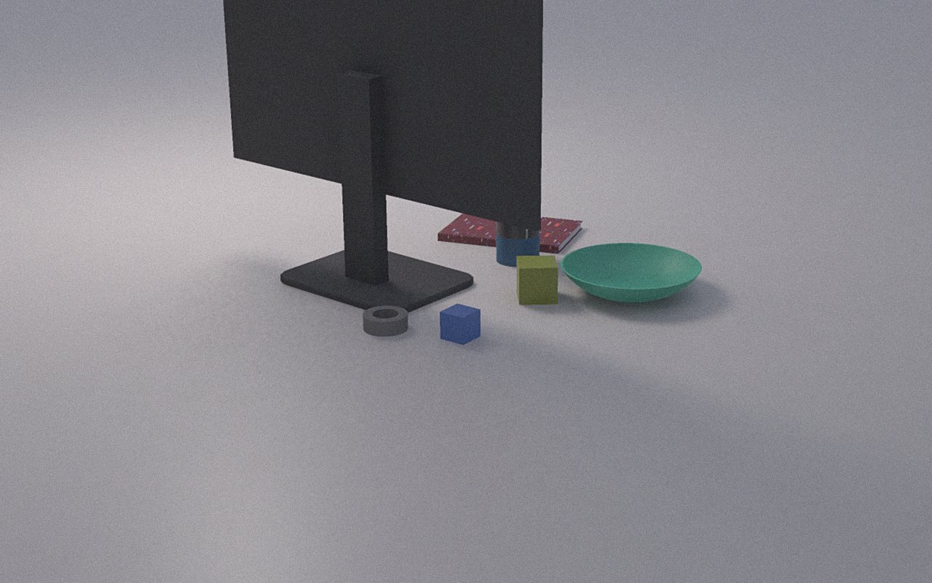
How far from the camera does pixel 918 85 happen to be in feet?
9.80

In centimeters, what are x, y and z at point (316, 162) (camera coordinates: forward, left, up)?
(188.1, 19.9, 17.2)

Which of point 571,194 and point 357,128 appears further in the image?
point 571,194

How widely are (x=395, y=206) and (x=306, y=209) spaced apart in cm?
13.8

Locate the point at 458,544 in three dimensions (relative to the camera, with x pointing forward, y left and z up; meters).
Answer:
(1.240, 0.007, -0.221)

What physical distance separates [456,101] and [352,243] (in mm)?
260

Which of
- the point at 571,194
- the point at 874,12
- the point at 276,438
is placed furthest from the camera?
the point at 874,12

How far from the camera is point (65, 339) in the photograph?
1.70 metres

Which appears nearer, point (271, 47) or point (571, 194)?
point (271, 47)

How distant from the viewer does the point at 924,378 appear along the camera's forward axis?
1.57 m

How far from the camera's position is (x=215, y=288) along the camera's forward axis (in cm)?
185.8

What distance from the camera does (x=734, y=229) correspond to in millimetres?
2075

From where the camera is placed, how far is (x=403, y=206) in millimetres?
2196

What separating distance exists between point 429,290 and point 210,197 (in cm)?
58.7

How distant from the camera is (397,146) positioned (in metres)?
1.77

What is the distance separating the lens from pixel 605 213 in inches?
84.71

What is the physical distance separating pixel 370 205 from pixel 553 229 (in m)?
0.35
